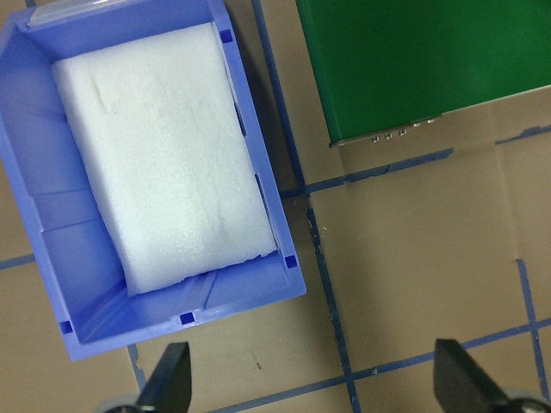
What's the distance from my viewpoint to the surface at x=467, y=145? 47.5 cm
From the viewpoint of this shot, is the surface at x=244, y=97 under 63 cm away? Answer yes or no. yes
How much more distant from the viewpoint is the surface at x=60, y=323 than the surface at x=455, y=346? 18.8 cm
Need the closer of the surface at x=446, y=251 and the surface at x=79, y=43 to the camera. the surface at x=79, y=43
What's the camera depth reading for the surface at x=292, y=375? 48.2 cm
